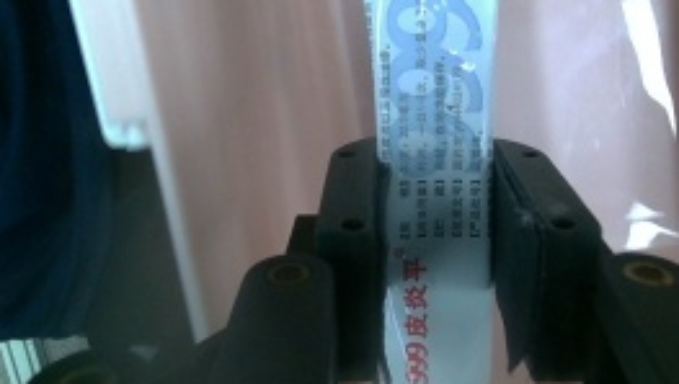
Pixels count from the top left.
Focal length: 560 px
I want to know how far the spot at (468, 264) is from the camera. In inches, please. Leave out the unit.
3.9

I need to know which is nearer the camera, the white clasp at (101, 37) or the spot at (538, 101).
white clasp at (101, 37)

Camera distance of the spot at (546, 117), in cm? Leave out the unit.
20.7

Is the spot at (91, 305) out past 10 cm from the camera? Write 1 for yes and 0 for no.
1

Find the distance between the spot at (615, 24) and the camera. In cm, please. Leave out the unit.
19.1

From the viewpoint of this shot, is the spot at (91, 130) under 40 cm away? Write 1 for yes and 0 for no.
1

